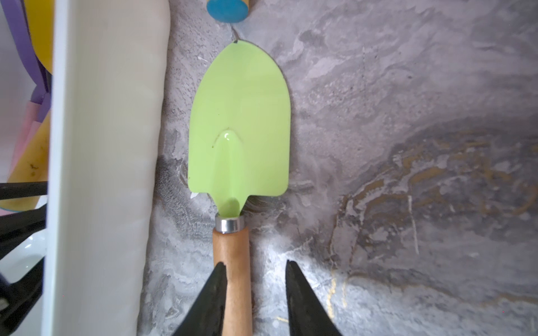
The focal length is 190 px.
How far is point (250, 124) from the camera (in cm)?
11.5
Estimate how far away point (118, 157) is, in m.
0.114
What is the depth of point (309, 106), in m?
0.109
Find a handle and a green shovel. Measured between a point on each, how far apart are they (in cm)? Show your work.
Handle: pixel (230, 244), depth ≈ 10.8 cm
Green shovel: pixel (241, 110), depth ≈ 11.7 cm
Offset across the image ≈ 7.4 cm
Depth offset = 11.7 - 10.8 = 0.9 cm
Total distance = √(offset across the image² + depth offset²) = √(7.4² + 0.9²) = 7.5 cm
